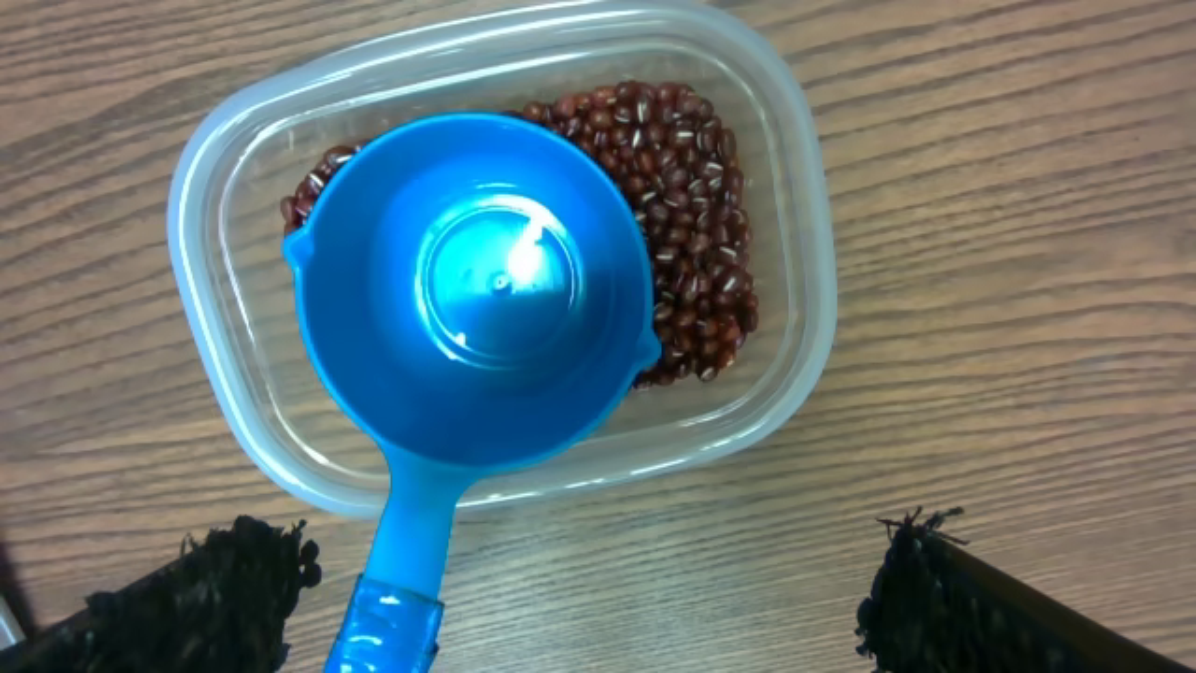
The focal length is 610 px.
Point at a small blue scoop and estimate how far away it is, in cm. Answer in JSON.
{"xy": [468, 255], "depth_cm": 18.1}
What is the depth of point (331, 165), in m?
0.168
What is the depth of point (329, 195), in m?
0.141
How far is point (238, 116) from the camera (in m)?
0.137
